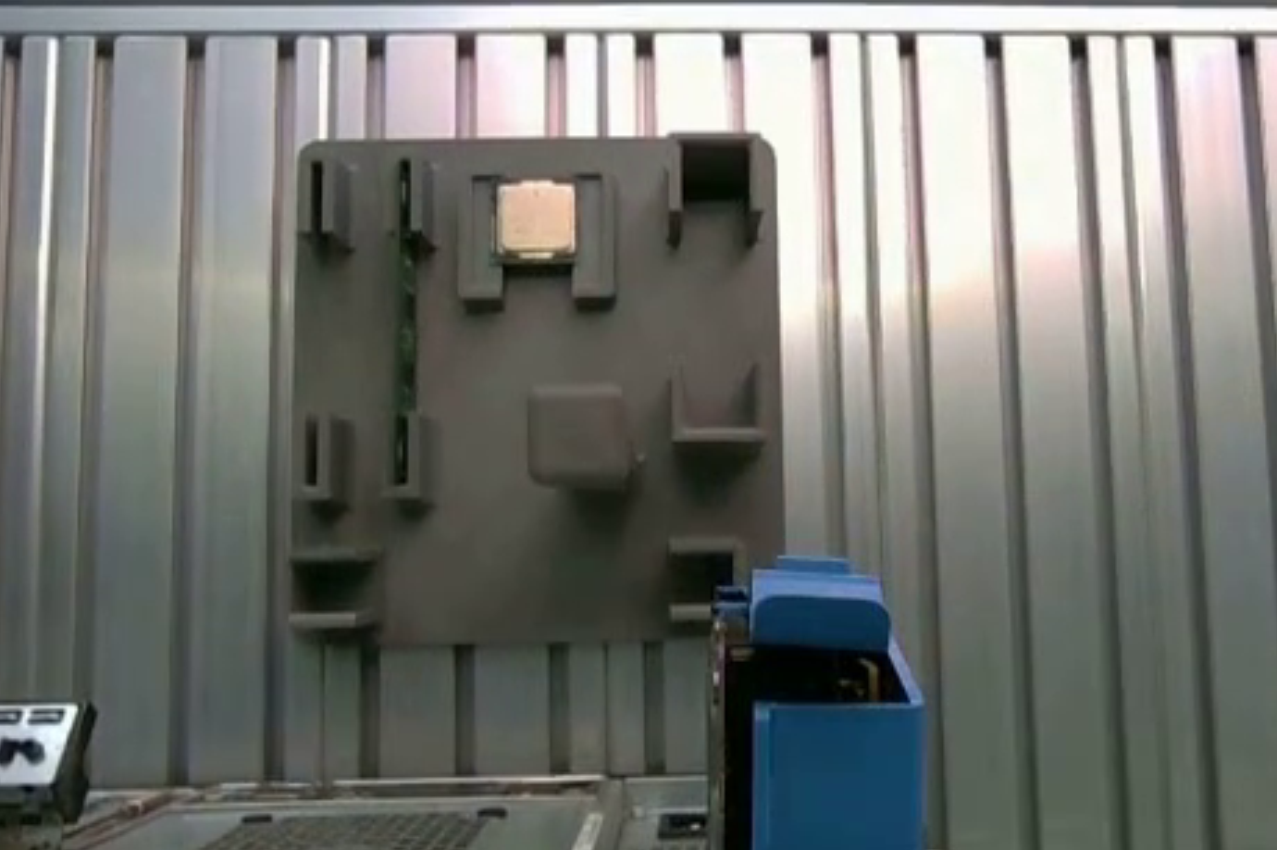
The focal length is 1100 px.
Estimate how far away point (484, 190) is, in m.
0.463
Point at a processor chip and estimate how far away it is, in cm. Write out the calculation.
Pixel: (539, 215)
Endpoints: (537, 181), (537, 259)
Size in pixels = 259 − 181 = 78 px
Real size ≈ 3.3 cm
Distance from the camera = focal length × real size ÷ size in pixels = 1100 × 3.3 ÷ 78 = 46.5 cm
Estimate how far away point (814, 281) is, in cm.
48.3
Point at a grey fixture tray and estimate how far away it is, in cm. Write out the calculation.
Pixel: (539, 329)
Endpoints: (529, 139), (537, 639)
Size in pixels = √((537 − 529)² + (639 − 139)²) = 500 px
Real size ≈ 21.3 cm
Distance from the camera = focal length × real size ÷ size in pixels = 1100 × 21.3 ÷ 500 = 46.9 cm
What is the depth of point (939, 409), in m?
0.481
